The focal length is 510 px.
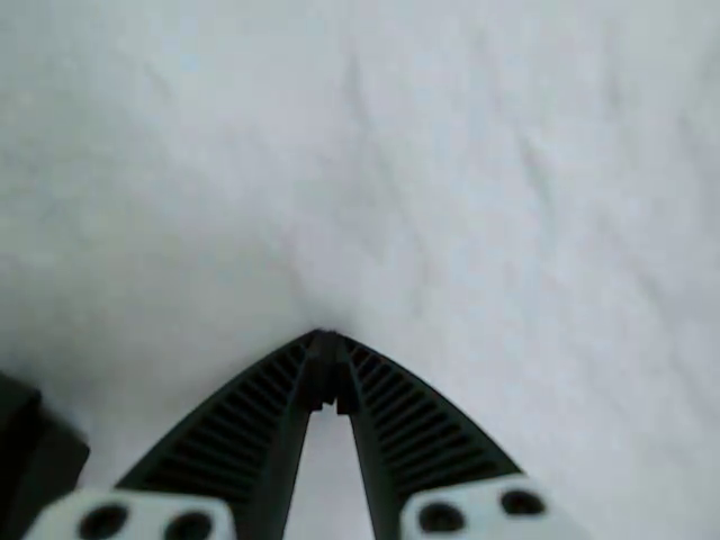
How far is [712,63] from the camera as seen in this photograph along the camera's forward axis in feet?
0.344

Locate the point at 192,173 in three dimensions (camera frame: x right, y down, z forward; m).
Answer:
(-0.038, -0.022, 0.116)

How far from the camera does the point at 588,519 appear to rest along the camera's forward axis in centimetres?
13.1

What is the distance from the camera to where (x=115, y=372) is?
129 mm

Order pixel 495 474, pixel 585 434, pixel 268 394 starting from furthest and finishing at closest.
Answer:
pixel 585 434 → pixel 268 394 → pixel 495 474

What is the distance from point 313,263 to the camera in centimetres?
12.0

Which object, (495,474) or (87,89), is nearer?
(495,474)

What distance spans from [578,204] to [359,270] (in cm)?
5.1

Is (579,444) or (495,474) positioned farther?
(579,444)

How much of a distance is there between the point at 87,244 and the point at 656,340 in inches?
5.38

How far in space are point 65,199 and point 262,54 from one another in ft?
0.186

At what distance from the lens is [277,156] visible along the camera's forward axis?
0.115 metres

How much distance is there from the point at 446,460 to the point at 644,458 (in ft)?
0.233

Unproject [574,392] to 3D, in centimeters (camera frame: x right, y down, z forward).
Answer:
(5.2, 2.9, 12.4)

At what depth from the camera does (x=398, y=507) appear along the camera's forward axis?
78mm

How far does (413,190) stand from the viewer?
0.115 metres

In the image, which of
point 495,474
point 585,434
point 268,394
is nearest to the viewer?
point 495,474

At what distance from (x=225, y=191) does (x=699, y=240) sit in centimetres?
10.8

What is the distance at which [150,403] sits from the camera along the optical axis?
0.131 m

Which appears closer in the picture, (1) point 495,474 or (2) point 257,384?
(1) point 495,474

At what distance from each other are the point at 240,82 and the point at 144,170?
0.098ft

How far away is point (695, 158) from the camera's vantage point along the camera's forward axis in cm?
11.0

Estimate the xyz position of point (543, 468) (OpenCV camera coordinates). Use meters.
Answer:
(0.047, 0.050, 0.129)
